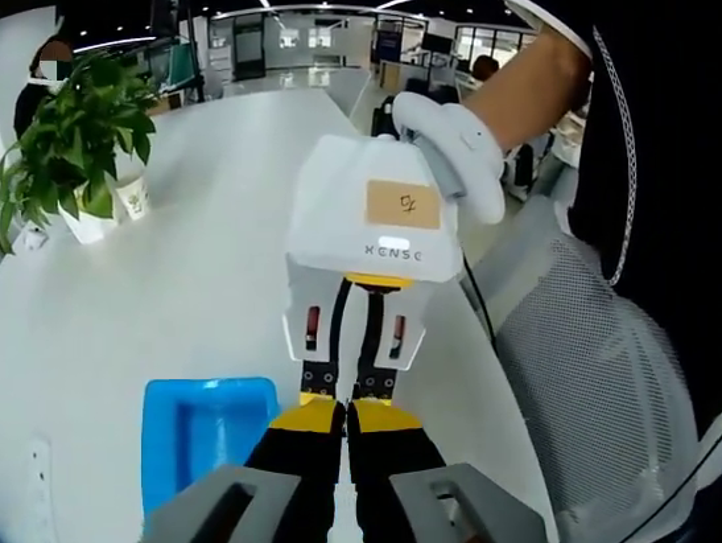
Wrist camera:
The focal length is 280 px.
Would you say the surface at (232, 369) is behind the surface at (321, 353), depth-wise, from the camera's view? Answer yes or no.
yes
how far away is the tan sticker seen at (403, 202) from the camera in this shot
Give it in cm.
8.8 centimeters
Hey, which is nearer the camera, the surface at (213, 239) or the surface at (349, 356)?
the surface at (349, 356)
Check whether the distance from the camera to the surface at (553, 231) is below 50 centimeters. Answer yes or no.
yes
Estimate how far from the lens the surface at (194, 352) is. Give it in cm.
25.7 centimeters
